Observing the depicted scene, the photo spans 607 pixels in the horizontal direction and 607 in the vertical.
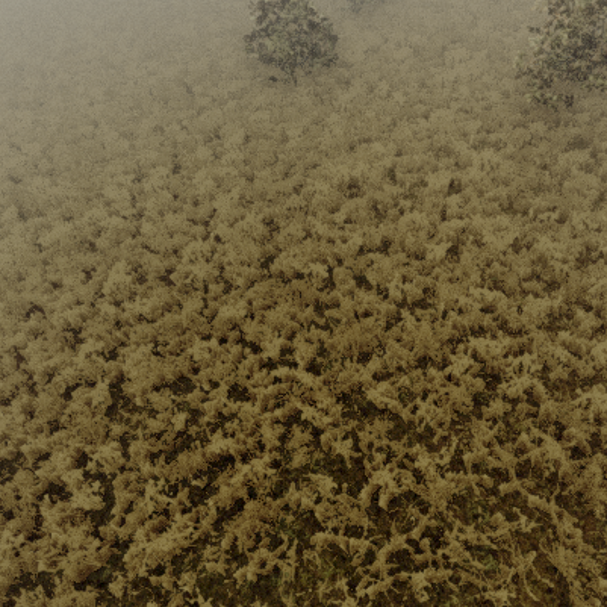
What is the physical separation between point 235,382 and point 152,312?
257 centimetres

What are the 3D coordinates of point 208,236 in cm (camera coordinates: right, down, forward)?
(-232, -170, 1194)

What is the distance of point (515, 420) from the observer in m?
7.69

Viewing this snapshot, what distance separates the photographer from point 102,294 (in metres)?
11.3

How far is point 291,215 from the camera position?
1188 centimetres

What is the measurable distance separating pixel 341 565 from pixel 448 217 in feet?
23.1

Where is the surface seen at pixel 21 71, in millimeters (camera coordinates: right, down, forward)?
(-12080, -10048, 20397)

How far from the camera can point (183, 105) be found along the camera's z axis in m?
16.0

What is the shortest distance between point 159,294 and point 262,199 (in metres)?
3.74

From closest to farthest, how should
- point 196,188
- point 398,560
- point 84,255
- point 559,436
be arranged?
point 398,560 < point 559,436 < point 84,255 < point 196,188

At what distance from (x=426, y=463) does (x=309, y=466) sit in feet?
6.22

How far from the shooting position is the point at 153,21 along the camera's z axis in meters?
23.2

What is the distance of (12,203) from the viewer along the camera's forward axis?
1365 centimetres

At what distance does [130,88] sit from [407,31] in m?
10.8

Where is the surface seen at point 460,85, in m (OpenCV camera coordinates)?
(4.70, -6.51, 13.44)

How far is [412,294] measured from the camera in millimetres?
9340

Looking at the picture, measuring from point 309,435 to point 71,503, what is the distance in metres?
3.72

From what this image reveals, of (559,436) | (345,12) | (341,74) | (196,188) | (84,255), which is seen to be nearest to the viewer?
(559,436)

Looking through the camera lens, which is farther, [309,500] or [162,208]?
[162,208]

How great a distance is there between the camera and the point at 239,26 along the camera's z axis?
20704 mm

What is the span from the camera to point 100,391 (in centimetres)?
912

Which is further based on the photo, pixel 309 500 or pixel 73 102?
pixel 73 102

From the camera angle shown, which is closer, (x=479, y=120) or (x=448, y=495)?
(x=448, y=495)
